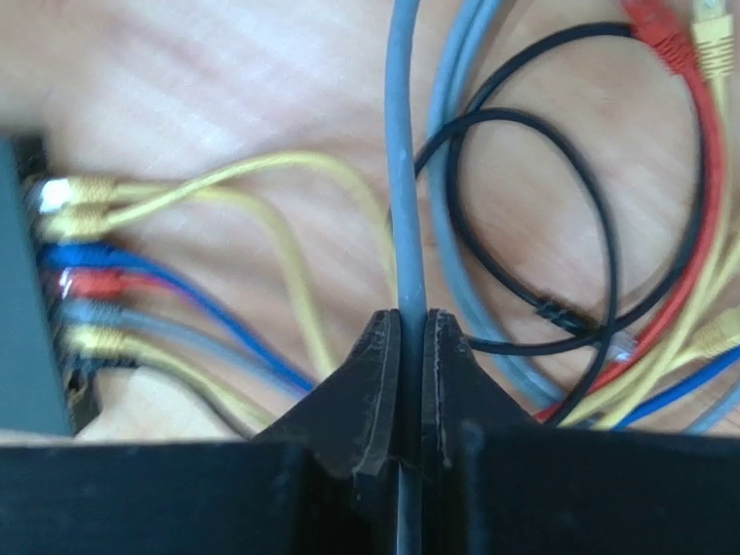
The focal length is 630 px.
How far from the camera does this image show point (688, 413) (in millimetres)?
284

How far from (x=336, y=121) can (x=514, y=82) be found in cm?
7.7

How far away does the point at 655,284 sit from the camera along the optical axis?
0.868 ft

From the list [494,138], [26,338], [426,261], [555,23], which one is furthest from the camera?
[26,338]

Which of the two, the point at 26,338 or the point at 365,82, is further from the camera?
the point at 26,338

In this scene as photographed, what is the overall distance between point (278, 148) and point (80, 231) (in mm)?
107

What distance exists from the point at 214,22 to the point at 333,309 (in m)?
0.138

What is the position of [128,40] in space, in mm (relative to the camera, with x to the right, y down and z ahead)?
(-106, -105, 280)

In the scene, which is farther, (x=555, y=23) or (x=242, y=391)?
(x=242, y=391)

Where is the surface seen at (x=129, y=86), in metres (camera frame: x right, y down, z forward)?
(-0.109, -0.087, 0.288)

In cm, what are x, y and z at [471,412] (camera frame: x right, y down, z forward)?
(1.4, 1.8, 8.6)

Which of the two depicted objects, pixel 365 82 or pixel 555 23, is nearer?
pixel 555 23

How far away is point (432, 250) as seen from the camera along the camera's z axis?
0.924 feet

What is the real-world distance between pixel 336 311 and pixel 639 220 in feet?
0.470

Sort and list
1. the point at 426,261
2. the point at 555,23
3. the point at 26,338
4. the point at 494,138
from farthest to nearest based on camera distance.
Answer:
the point at 26,338 > the point at 426,261 > the point at 494,138 > the point at 555,23

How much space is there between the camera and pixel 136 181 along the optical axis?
30.6cm

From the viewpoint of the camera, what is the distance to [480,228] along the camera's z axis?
273 millimetres

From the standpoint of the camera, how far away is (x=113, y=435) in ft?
1.206

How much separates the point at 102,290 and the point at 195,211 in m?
0.063

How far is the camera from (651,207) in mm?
253

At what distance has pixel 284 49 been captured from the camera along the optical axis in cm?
26.5

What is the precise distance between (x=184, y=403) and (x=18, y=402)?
0.273ft

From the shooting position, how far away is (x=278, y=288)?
309mm
